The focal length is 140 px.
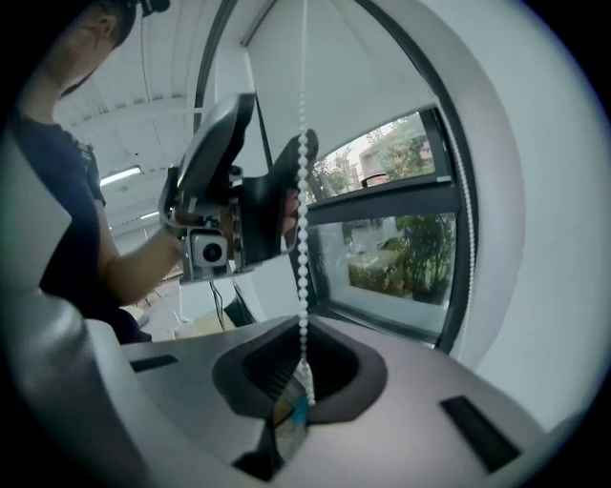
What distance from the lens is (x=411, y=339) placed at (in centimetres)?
47.7

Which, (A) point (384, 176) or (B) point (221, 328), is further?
(B) point (221, 328)

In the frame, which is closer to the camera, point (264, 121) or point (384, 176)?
point (384, 176)

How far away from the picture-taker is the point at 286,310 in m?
0.81

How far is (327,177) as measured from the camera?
75.2 centimetres

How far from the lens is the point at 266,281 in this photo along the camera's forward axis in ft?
2.43

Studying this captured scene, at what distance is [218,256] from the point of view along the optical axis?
0.12 m

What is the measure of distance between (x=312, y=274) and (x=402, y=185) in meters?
0.71

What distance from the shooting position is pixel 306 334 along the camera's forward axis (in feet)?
0.31

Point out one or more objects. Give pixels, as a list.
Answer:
- chain (304, 239)

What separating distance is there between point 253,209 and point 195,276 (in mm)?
81

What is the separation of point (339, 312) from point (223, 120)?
3.053 feet

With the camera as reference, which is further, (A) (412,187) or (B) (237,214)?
(A) (412,187)

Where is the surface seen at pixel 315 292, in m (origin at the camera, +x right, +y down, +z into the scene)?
(0.059, 0.313, 0.922)

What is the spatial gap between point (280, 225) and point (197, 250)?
0.08 m

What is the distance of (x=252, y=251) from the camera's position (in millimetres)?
125

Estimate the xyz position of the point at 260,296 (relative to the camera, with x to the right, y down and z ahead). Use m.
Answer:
(-0.246, 0.277, 0.718)

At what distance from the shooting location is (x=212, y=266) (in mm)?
117
